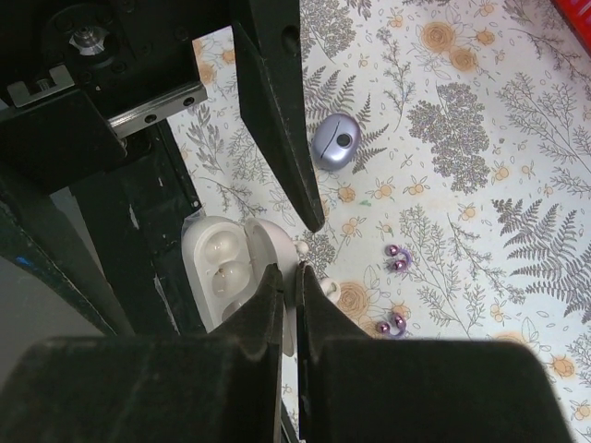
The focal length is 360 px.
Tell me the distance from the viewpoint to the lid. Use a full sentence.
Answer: The z-distance from the camera to the lid is 141 mm.
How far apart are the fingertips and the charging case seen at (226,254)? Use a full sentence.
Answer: Distance from the claw tips to the charging case is estimated at 28 mm.
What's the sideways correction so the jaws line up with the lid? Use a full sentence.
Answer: Lining my fingers up with the lid takes a sideways move of 9 mm to the left.
